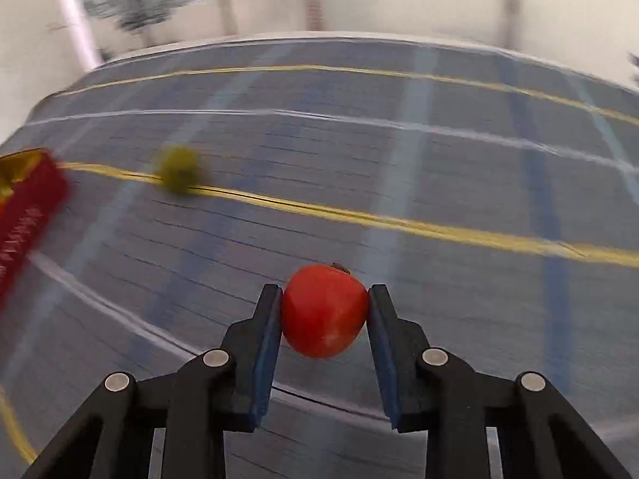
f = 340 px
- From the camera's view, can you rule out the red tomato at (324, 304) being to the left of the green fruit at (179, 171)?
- yes
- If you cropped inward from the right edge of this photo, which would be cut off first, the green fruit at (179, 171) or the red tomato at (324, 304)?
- the red tomato
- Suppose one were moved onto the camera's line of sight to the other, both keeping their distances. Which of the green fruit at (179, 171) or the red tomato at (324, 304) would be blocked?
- the green fruit
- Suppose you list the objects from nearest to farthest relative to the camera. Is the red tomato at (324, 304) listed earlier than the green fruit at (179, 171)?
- yes
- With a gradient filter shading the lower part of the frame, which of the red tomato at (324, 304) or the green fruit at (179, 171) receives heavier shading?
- the red tomato
